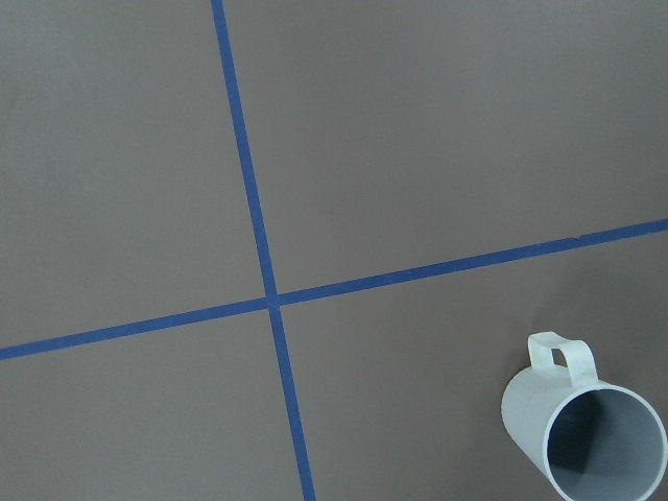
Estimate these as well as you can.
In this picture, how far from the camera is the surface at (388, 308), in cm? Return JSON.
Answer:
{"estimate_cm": 41.8}
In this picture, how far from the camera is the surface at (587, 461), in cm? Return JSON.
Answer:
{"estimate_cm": 37.7}
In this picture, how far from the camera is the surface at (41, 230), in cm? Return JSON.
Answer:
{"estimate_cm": 42.6}
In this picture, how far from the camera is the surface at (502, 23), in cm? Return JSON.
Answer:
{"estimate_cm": 42.5}
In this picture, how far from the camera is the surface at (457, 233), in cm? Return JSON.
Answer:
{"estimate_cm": 41.9}
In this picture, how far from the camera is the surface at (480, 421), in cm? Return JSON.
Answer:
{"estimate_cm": 41.3}
